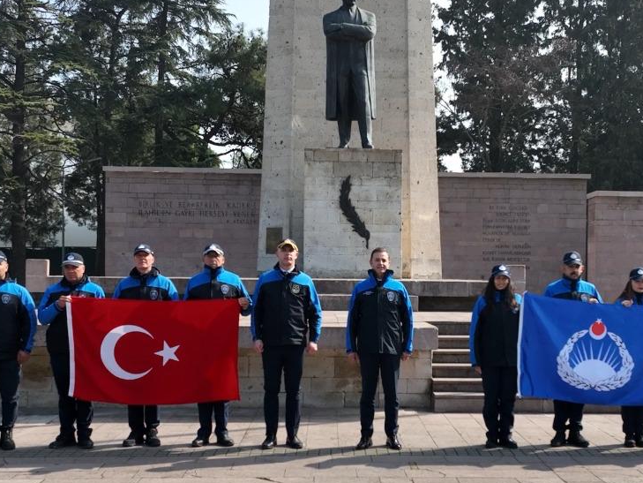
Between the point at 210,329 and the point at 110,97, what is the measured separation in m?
26.0

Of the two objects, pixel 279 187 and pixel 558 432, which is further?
pixel 279 187

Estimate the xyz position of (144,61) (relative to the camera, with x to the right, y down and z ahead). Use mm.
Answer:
(-6323, -6444, 34052)

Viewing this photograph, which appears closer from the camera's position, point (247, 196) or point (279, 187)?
point (279, 187)

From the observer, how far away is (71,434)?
8.28m

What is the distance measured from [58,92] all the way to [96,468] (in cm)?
2750

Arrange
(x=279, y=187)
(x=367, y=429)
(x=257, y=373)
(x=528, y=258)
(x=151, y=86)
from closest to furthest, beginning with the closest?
(x=367, y=429) < (x=257, y=373) < (x=279, y=187) < (x=528, y=258) < (x=151, y=86)

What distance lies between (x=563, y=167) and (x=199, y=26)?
51.8ft

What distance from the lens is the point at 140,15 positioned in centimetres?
3496

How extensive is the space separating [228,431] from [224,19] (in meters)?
28.6

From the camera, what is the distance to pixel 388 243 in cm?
1434

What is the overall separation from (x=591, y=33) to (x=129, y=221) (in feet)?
78.7

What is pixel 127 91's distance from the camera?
33.3m

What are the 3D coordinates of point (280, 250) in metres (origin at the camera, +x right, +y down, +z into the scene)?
(-0.35, 0.08, 8.21)

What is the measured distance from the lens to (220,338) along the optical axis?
8499mm

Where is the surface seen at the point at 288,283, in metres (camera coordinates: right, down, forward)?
(-0.28, 0.37, 8.18)

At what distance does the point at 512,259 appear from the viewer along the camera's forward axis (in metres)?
23.2

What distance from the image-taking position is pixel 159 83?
34735 mm

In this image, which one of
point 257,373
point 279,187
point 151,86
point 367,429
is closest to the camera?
point 367,429

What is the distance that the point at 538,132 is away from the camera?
38373 mm

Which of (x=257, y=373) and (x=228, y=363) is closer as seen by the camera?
(x=228, y=363)

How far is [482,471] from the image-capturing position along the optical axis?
6.97 metres

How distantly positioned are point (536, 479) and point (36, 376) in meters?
6.21
